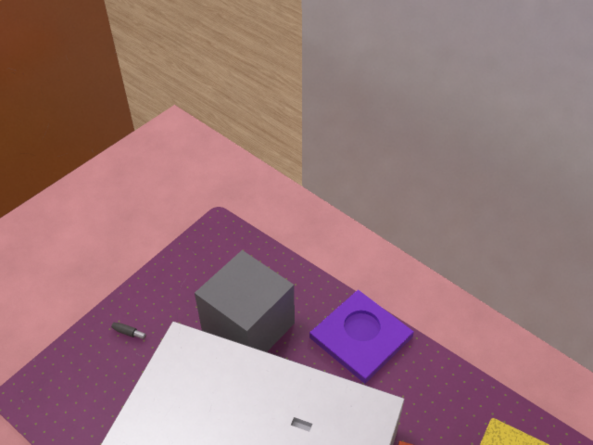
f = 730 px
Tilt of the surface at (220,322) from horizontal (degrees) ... 90
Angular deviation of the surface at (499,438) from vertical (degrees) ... 90
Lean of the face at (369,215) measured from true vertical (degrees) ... 0
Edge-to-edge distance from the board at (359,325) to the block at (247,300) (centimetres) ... 2
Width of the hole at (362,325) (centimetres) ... 3
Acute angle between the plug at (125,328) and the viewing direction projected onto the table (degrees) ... 68
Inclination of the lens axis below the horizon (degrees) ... 49
